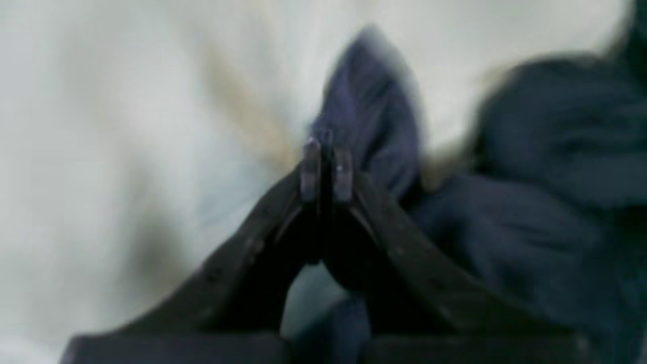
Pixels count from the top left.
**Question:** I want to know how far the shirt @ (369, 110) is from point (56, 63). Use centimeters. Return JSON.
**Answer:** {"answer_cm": 14.1}

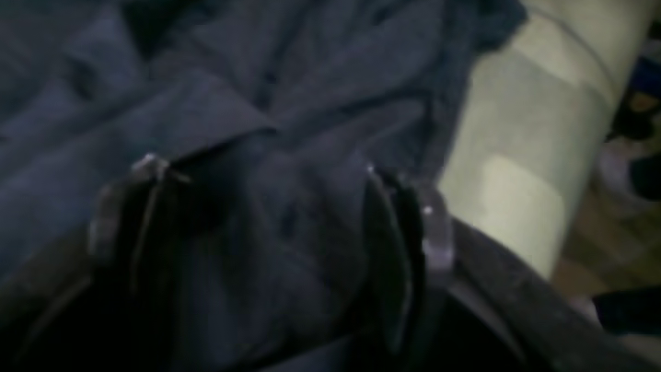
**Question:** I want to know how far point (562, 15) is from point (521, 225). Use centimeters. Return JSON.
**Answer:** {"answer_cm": 11.7}

